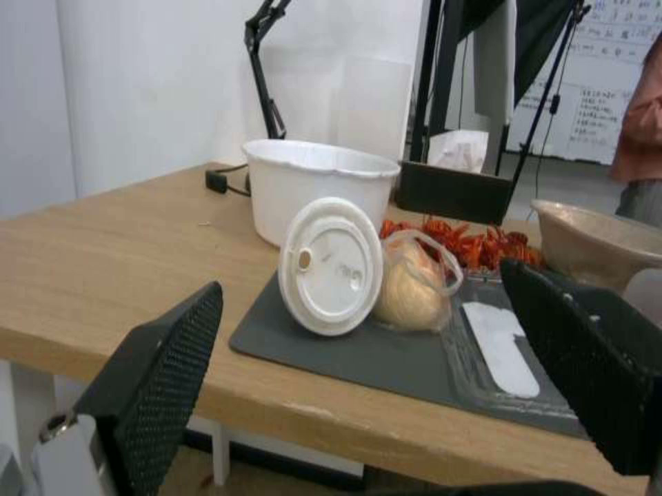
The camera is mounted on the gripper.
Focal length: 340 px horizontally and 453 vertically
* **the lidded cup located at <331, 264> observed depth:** 28.7 cm
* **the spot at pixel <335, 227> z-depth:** 28.0 cm
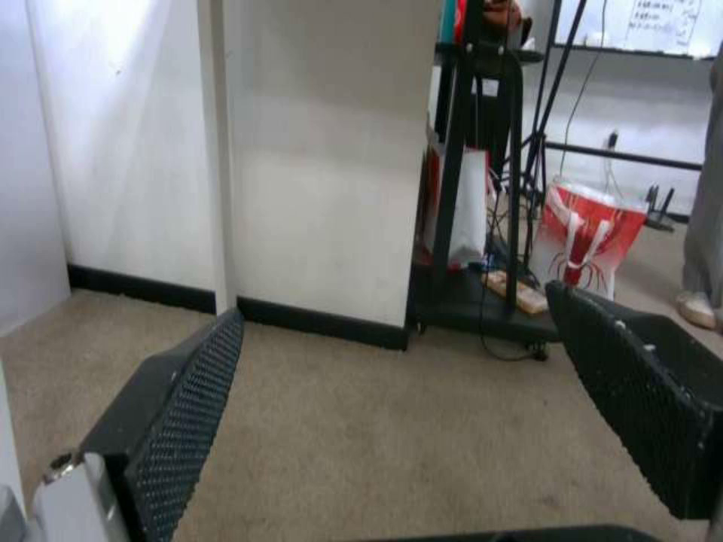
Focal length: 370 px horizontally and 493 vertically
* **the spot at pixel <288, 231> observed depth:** 91.0 cm
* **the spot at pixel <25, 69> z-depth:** 81.0 cm
